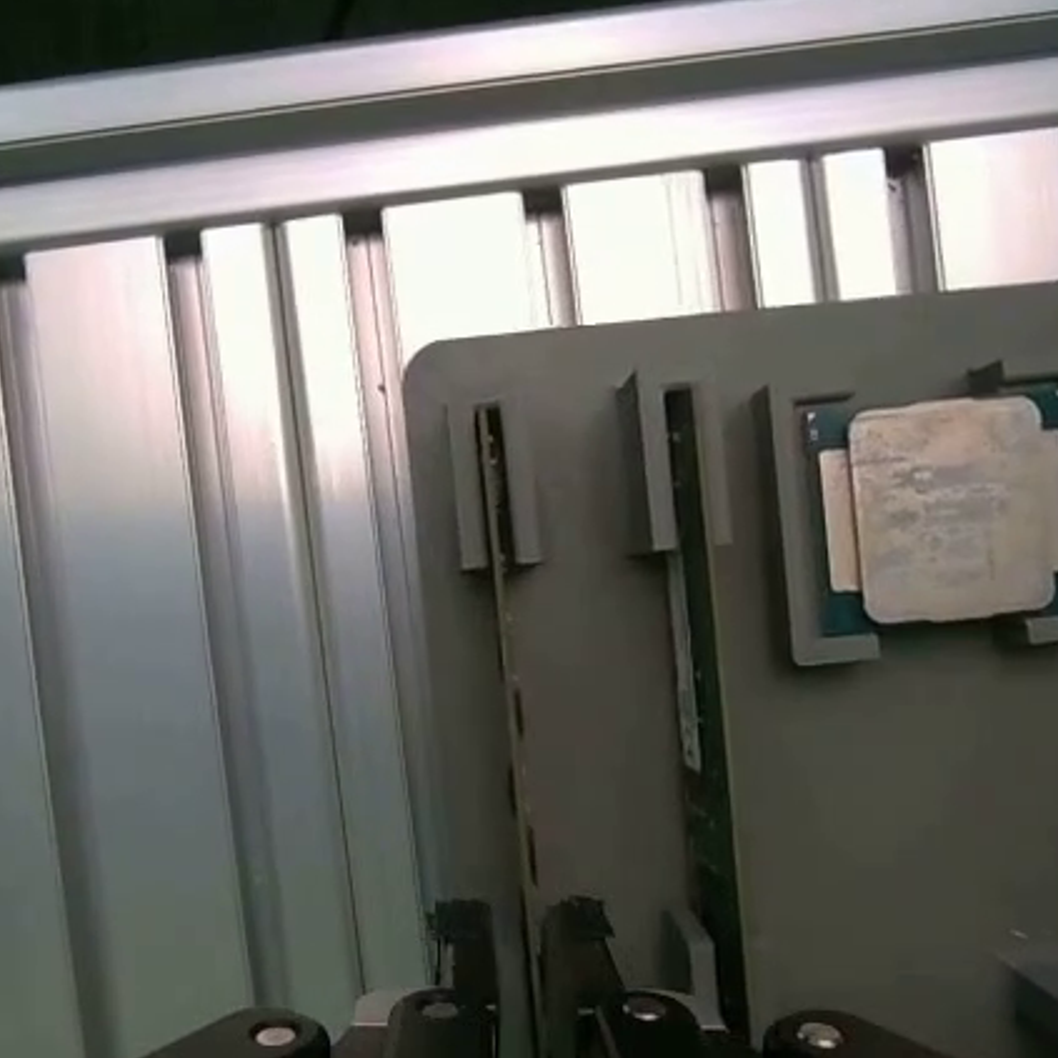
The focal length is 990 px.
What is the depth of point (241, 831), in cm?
21.9
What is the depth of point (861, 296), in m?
0.216
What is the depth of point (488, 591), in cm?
21.0
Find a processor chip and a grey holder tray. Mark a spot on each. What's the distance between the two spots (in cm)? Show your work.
Processor chip: at (944, 511), depth: about 19.4 cm
Grey holder tray: at (906, 811), depth: about 20.9 cm
Gap across the image: about 6.3 cm
Depth gap = 20.9 - 19.4 = 1.5 cm
Straight-line distance = sqrt(gap across the image^2 + depth gap^2) = sqrt(6.3^2 + 1.5^2) = 6.5 cm
